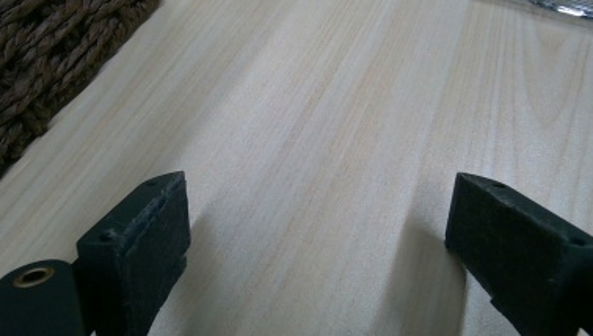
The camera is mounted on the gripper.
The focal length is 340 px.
**depth from camera for pixel (91, 288)
I need it in m. A rough figure will do. Just the number.**
0.06

**Tell me which of pixel (278, 105) and pixel (487, 230) is more distant from the lens.**
pixel (278, 105)

**What's the 3D distance pixel (562, 149) to pixel (488, 288) in m? A rough figure will do. Just the number.**
0.08

**Depth of pixel (562, 149) from the viewer in m? A rough figure will do. Just the number.**
0.12

